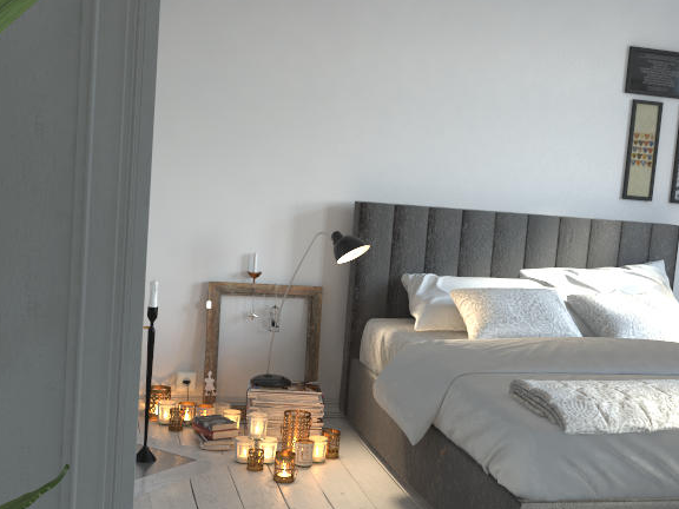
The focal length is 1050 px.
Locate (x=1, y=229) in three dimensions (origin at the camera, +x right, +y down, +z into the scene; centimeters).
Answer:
(-33, -2, 104)

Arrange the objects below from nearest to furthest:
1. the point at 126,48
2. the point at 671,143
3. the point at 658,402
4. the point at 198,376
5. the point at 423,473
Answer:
the point at 126,48
the point at 658,402
the point at 423,473
the point at 198,376
the point at 671,143

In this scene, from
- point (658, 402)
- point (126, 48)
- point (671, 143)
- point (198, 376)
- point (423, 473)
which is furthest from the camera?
point (671, 143)

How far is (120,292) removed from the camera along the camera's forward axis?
107cm

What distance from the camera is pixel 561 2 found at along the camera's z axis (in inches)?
200

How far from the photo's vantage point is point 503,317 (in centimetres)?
427

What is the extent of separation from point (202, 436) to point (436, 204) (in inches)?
62.8

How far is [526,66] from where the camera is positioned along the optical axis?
5084 millimetres

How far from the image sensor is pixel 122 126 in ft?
3.45

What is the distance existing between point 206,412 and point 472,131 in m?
1.83

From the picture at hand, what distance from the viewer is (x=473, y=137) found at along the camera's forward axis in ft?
16.6

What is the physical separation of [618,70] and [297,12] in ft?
5.38

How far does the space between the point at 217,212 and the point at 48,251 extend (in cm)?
379

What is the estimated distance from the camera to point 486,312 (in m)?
4.29

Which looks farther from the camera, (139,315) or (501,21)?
(501,21)

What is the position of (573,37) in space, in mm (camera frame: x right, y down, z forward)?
(1153, -1071, 5123)

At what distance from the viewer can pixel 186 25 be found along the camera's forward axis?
15.5 ft

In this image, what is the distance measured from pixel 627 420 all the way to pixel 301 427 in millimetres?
1626

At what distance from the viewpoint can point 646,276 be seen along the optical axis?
4.96 meters

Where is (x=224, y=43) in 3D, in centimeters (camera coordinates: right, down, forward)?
(-51, -94, 476)

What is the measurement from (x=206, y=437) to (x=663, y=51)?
295 centimetres

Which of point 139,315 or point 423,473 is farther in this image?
point 423,473
